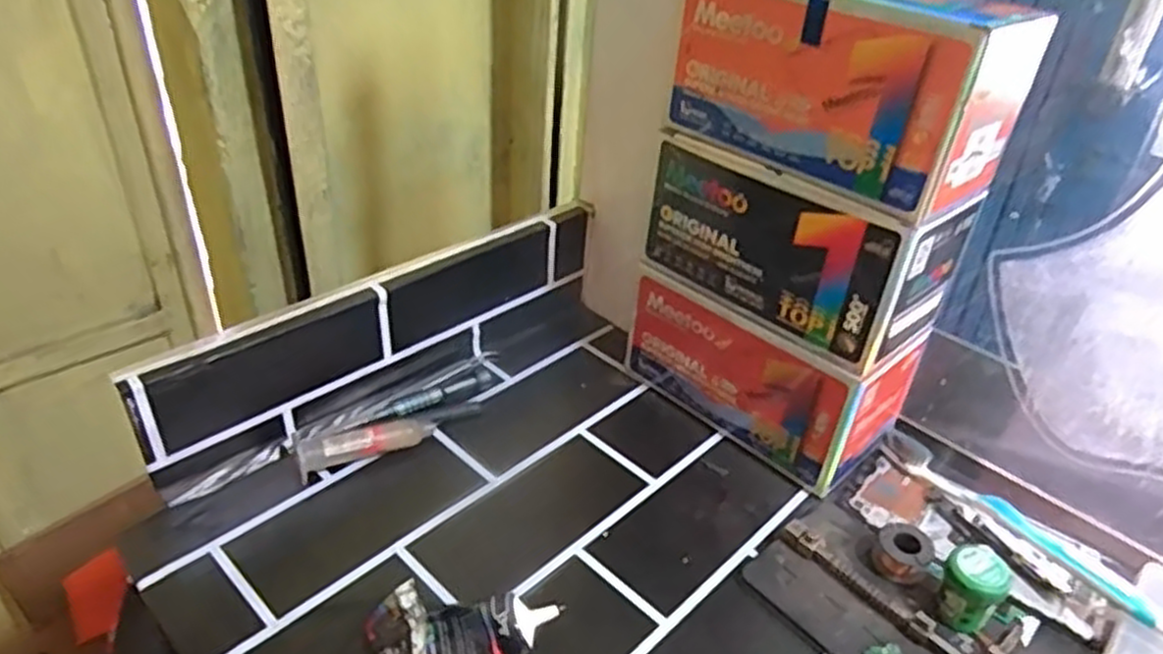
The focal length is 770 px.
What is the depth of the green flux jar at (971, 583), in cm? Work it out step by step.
Endpoints: (974, 543), (974, 633)
Physical span ~ 4.8 cm
Apparent span = 633 - 543 = 90 px
Depth = focal length * physical span / apparent span = 770 * 4.8 / 90 = 41.1 cm
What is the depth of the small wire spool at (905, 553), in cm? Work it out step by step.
Endpoints: (869, 553), (934, 553)
Physical span ~ 3.7 cm
Apparent span = 934 - 869 = 65 px
Depth = focal length * physical span / apparent span = 770 * 3.7 / 65 = 43.8 cm
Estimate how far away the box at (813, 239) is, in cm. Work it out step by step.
Endpoints: (648, 225), (946, 289)
Physical span ~ 19.2 cm
Apparent span = sqrt((946 - 648)**2 + (289 - 225)**2) = 305 px
Depth = focal length * physical span / apparent span = 770 * 19.2 / 305 = 48.5 cm
